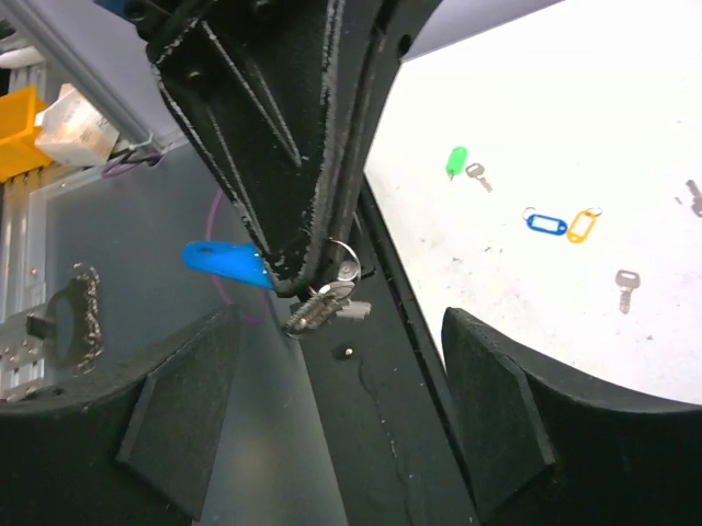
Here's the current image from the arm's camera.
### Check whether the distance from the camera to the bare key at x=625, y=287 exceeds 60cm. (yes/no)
no

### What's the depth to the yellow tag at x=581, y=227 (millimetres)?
538mm

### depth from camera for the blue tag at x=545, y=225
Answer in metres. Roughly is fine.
0.55m

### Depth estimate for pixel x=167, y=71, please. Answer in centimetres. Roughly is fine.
13cm

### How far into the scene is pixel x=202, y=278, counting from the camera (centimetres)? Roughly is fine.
62cm

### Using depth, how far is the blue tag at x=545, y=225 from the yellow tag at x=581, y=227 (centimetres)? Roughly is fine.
4cm

